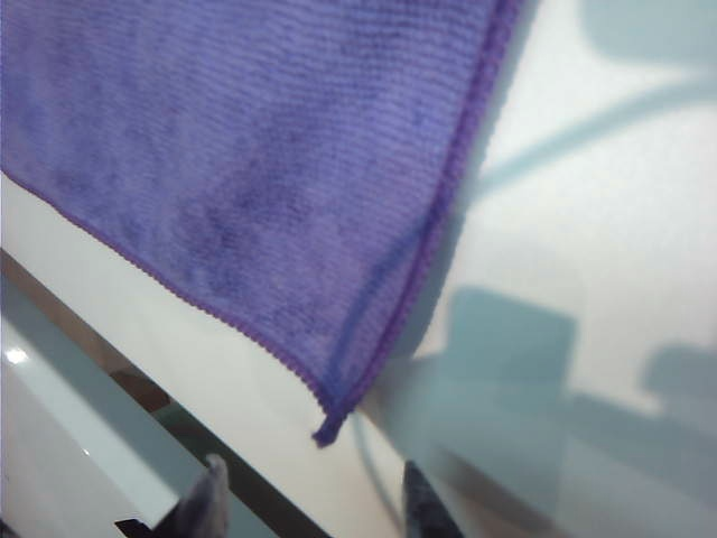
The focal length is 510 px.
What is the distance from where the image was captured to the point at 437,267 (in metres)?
0.108

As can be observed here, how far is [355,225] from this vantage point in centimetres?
11.2

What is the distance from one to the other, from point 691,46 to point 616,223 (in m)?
0.028

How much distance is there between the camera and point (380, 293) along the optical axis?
0.370ft

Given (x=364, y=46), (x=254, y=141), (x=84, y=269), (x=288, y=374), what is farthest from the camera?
(x=84, y=269)

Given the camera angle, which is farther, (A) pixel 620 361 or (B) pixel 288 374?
(B) pixel 288 374

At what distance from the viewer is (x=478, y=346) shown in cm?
10.8

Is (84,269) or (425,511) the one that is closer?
(425,511)

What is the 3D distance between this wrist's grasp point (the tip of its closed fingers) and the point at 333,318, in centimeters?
3.7

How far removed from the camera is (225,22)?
4.52 inches

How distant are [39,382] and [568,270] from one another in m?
0.306

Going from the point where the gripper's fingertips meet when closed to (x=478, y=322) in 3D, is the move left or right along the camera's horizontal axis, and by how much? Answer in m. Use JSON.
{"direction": "right", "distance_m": 0.033}

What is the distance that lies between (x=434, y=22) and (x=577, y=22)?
23 millimetres

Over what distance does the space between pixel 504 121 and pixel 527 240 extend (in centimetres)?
2.2

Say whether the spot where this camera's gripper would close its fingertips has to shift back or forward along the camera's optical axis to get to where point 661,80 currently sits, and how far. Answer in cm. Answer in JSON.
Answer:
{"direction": "back", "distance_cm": 2.0}

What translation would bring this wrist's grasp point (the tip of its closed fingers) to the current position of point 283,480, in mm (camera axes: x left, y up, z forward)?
(17, -32, 69)

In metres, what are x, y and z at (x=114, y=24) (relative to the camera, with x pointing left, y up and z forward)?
(0.069, 0.067, 0.141)

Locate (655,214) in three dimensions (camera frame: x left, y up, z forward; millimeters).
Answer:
(-46, 8, 82)

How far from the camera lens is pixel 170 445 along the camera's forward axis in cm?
26.5

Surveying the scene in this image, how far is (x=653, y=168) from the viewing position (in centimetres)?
8.0

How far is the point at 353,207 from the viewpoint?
0.111 meters

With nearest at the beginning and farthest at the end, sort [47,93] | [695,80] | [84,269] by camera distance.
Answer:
[695,80] → [47,93] → [84,269]

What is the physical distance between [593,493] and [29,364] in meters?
0.311

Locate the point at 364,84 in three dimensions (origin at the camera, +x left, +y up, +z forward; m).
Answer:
(0.000, 0.036, 0.100)

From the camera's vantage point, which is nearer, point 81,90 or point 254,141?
point 254,141

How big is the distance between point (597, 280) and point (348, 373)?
0.061m

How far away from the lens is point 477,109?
90 millimetres
